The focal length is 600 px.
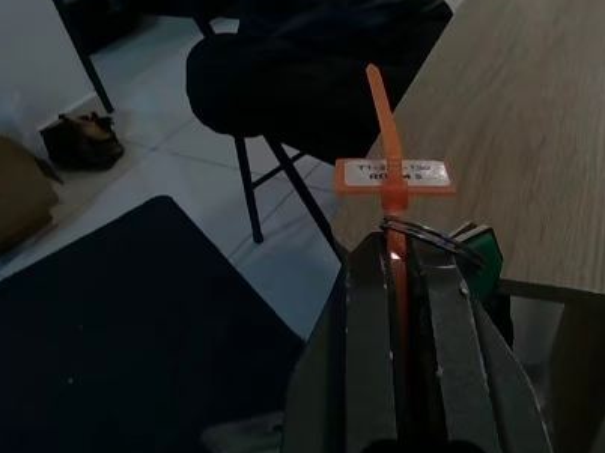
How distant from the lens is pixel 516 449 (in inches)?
2.57

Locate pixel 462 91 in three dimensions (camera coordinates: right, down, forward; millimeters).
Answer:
(95, -80, 350)

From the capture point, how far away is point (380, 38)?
34.22 inches

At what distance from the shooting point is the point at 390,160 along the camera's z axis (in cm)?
12.4

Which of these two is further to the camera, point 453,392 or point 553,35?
point 553,35

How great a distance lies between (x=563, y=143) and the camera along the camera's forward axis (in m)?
0.285

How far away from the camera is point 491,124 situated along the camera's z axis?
0.315 meters

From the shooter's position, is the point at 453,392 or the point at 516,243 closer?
the point at 453,392

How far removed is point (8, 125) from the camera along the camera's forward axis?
1.433 m

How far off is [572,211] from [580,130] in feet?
0.207

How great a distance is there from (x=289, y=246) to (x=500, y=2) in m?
0.887

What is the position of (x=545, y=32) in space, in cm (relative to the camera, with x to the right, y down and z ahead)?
(15.9, -12.6, 37.8)

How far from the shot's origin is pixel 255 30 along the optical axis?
3.163 feet

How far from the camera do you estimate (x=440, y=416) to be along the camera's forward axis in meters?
0.069

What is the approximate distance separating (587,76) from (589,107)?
3.5 centimetres

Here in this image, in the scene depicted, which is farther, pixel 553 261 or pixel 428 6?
pixel 428 6
